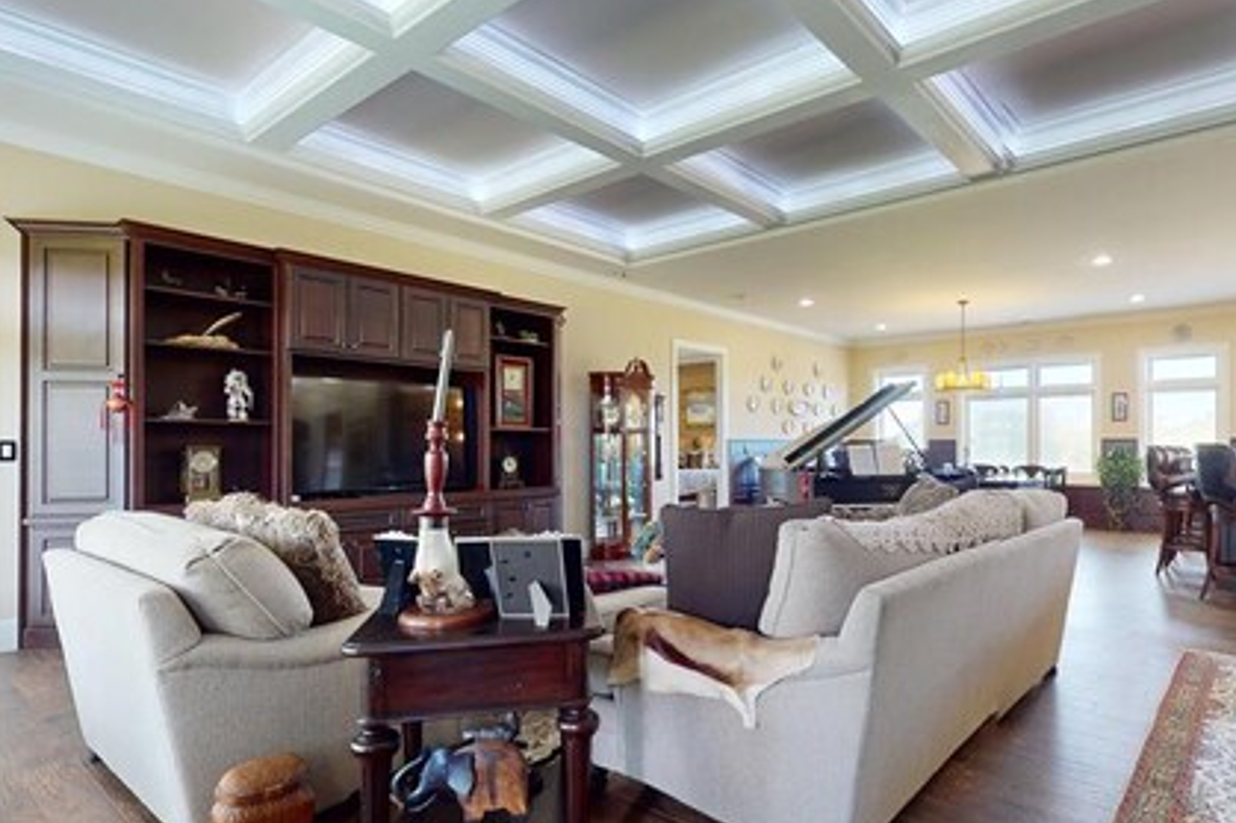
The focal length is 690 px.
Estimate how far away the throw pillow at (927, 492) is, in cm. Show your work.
Endpoints: (895, 515), (955, 485)
Real size ≈ 26.7 cm
Size in pixels = sqrt((955 - 895)^2 + (515 - 485)^2) = 67 px
Depth = focal length * real size / size in pixels = 690 * 26.7 / 67 = 275.0 cm
